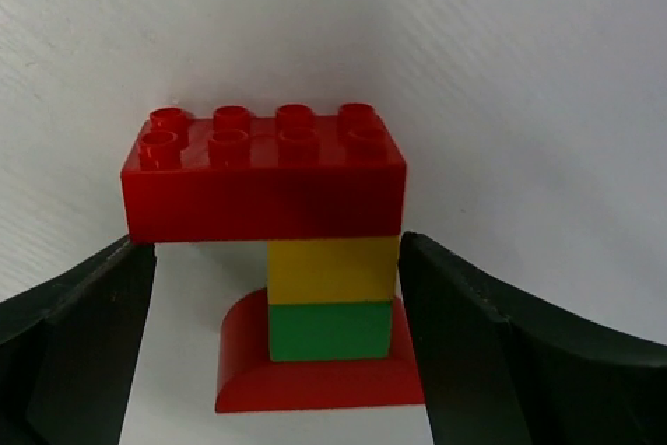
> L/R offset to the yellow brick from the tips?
Estimate: 9 mm right.
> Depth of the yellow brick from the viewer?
The camera is 132 mm from the yellow brick.
